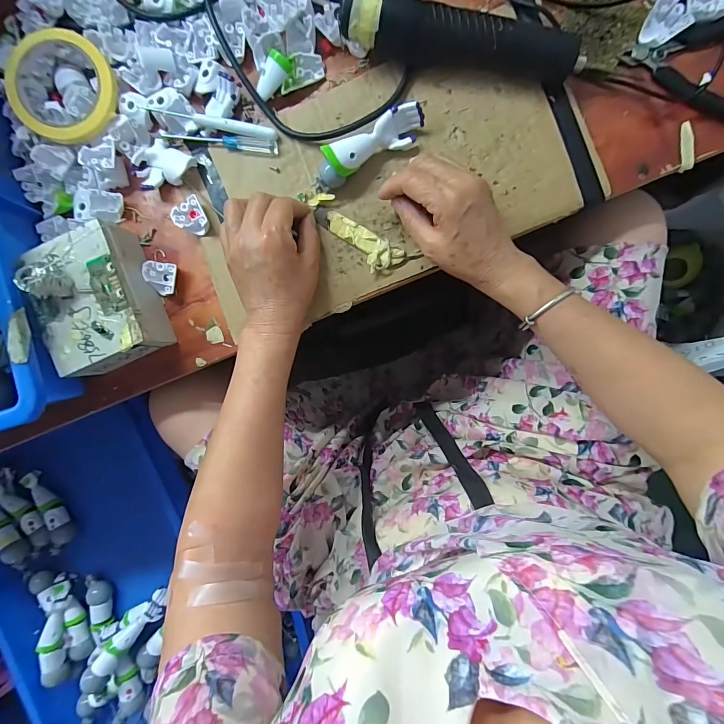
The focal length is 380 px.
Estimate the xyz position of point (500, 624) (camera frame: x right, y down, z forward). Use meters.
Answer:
(0.067, 0.126, 0.183)

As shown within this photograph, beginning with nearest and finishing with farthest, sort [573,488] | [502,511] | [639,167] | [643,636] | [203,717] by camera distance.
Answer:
[643,636] < [203,717] < [502,511] < [639,167] < [573,488]

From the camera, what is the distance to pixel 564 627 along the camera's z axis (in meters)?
0.166

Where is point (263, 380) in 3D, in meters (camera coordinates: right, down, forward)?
(-0.084, 0.015, 0.324)

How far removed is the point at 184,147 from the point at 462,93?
0.888ft

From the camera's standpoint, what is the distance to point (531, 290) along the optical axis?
1.004 ft

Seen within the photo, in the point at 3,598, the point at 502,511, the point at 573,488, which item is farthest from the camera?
the point at 3,598

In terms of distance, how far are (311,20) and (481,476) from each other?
45.6 cm

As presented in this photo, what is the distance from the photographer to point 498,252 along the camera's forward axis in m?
0.306

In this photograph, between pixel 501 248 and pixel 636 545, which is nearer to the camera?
pixel 636 545

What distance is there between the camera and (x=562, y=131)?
33.2 centimetres

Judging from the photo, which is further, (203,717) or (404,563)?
(404,563)

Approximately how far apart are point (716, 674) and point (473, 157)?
0.364 m

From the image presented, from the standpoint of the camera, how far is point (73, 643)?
24.75 inches

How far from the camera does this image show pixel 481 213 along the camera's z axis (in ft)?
0.961

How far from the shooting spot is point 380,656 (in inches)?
7.31

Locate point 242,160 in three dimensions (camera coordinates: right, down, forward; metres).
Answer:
(-0.116, -0.196, 0.369)

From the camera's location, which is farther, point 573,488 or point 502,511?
point 573,488

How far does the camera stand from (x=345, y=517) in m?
0.428

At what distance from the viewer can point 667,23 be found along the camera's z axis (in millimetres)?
311

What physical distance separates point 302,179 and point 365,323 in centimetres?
52.7

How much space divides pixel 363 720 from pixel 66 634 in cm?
73.0

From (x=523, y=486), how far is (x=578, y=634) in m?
0.215
